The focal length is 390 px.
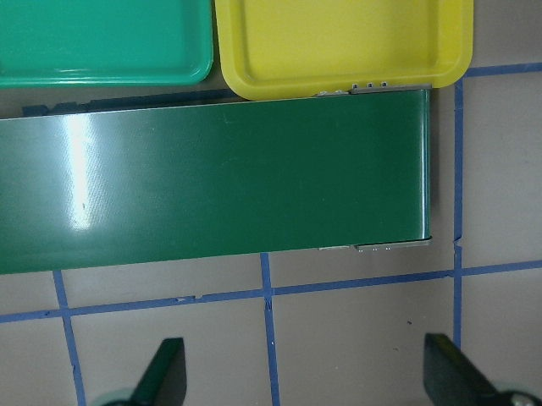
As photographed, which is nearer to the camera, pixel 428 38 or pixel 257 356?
pixel 428 38

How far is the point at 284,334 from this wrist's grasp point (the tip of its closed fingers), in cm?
35.0

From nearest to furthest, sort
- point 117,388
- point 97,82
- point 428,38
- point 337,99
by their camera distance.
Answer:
point 337,99
point 97,82
point 428,38
point 117,388

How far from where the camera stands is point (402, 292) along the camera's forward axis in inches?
19.36

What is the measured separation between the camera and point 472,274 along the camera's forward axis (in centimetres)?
49.3

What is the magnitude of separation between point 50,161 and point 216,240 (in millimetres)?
173

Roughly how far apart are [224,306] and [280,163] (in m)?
0.204

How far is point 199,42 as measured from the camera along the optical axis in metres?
0.408

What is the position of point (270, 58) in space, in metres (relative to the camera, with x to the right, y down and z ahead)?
(-0.002, -0.159, 0.429)

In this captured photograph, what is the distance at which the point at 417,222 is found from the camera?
399 millimetres

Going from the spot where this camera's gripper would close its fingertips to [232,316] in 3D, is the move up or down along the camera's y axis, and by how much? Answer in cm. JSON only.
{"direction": "down", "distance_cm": 8.1}

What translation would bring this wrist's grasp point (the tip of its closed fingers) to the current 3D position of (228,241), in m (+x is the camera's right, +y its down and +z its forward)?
(-0.056, -0.021, 0.232)

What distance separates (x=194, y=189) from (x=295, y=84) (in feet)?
0.500

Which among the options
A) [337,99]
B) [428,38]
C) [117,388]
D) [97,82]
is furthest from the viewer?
[117,388]

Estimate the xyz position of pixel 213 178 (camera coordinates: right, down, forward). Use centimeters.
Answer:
(-5.7, -2.5, 38.2)

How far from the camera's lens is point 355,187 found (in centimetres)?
39.0

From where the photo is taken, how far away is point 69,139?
0.368 meters

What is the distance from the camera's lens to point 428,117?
1.264 feet

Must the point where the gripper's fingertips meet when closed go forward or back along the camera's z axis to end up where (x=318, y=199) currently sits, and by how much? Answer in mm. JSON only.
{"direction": "forward", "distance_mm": 230}

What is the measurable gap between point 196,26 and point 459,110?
30.8 centimetres

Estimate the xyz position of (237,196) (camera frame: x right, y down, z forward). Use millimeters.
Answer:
(-34, -8, 386)

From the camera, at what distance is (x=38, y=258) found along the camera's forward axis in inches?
15.21

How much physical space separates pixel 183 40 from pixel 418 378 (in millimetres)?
508

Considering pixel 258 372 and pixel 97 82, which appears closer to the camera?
pixel 97 82

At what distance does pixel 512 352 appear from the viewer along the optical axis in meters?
0.518

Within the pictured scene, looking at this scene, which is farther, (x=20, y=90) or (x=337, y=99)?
(x=20, y=90)

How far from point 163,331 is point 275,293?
0.478ft
